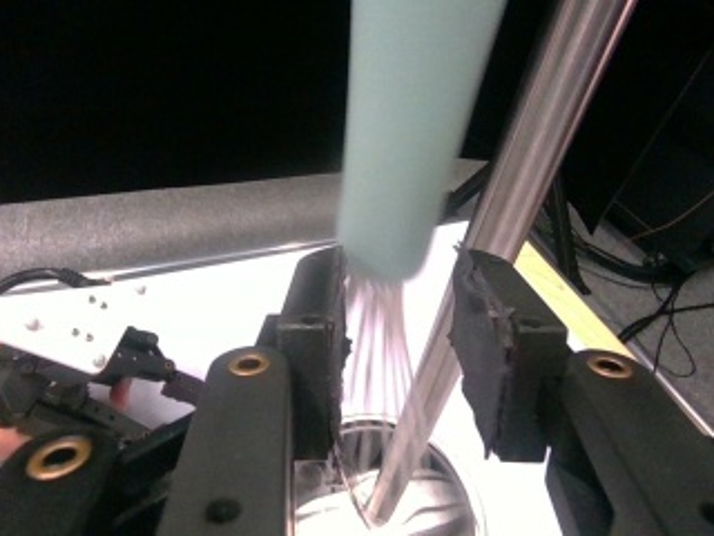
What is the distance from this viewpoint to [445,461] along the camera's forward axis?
35.9cm

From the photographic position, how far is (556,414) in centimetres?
7.0

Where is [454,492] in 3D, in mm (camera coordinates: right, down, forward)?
(68, 158, 342)

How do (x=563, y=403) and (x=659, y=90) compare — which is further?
(x=659, y=90)

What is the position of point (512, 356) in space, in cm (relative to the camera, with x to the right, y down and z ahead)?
(2.4, 1.3, 7.4)

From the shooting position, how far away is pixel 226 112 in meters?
1.208

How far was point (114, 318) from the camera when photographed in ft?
0.851

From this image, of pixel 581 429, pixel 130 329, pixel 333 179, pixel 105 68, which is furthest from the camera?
pixel 333 179

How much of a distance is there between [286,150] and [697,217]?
1.179 metres

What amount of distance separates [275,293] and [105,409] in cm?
19.4

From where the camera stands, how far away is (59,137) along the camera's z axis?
3.564 ft

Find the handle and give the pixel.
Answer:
(416, 123)

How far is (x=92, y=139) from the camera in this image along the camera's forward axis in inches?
44.04

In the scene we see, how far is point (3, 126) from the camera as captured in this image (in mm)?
1024

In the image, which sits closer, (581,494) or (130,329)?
(581,494)

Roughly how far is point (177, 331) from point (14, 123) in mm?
923

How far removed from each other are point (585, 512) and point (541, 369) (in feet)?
0.065

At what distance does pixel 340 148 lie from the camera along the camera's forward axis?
1.437 meters
